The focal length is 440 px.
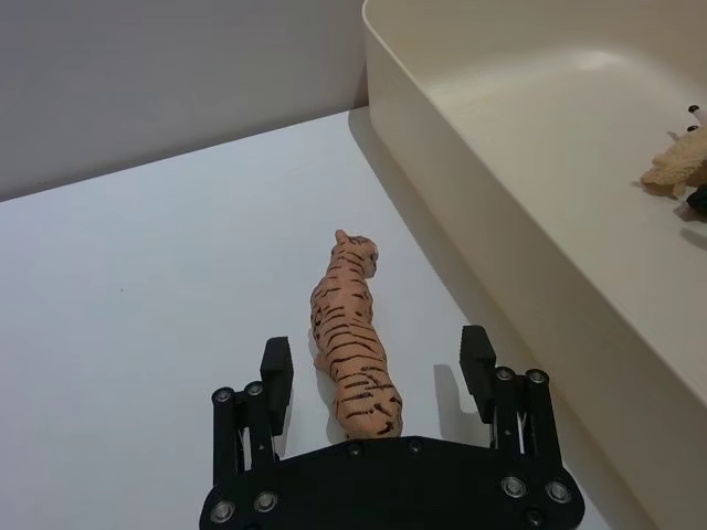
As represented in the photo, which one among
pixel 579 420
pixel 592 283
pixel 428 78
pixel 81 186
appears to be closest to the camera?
pixel 592 283

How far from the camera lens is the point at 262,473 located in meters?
0.112

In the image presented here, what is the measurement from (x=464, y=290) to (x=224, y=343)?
0.124m

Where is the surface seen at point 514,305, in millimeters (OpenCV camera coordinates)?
(70, 21, 192)

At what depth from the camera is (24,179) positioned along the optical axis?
0.262m

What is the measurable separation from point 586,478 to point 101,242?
265mm

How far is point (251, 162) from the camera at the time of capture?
0.928ft

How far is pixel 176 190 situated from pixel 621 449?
0.852 feet

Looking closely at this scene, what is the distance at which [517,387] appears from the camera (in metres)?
0.150

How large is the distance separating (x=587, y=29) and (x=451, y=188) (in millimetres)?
238

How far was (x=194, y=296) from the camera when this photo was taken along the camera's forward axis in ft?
0.729

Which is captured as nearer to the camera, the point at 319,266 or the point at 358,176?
the point at 319,266

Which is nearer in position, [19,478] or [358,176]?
[19,478]

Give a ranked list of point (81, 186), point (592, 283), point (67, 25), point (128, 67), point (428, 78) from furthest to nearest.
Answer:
1. point (428, 78)
2. point (81, 186)
3. point (128, 67)
4. point (67, 25)
5. point (592, 283)

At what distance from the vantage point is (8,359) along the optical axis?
200mm

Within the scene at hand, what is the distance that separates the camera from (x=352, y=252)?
0.177 meters

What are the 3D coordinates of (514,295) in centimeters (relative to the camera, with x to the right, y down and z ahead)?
(6.9, 1.6, 18.9)

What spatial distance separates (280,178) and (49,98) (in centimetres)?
13.2

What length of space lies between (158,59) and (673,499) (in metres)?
0.303

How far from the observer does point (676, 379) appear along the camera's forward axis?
0.378 feet

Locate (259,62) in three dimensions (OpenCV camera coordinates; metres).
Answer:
(-0.060, -0.122, 0.270)

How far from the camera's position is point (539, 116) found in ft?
1.015

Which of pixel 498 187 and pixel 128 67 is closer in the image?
pixel 498 187
